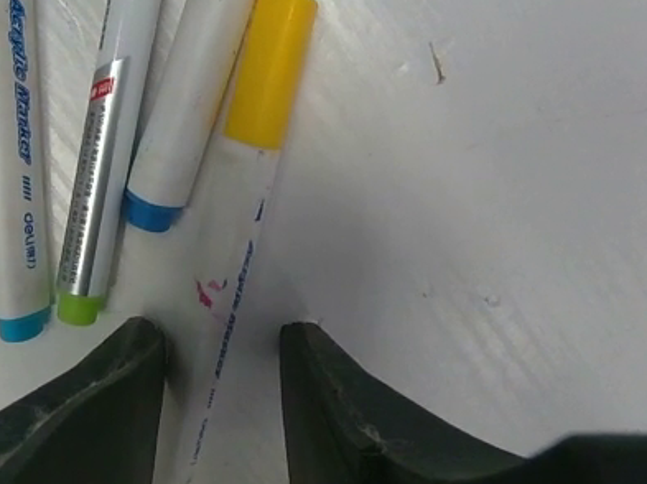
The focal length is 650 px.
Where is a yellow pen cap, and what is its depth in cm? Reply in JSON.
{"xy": [265, 71], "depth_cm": 12.8}
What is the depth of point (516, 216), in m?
0.142
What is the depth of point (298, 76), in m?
0.132
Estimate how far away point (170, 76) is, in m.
0.129
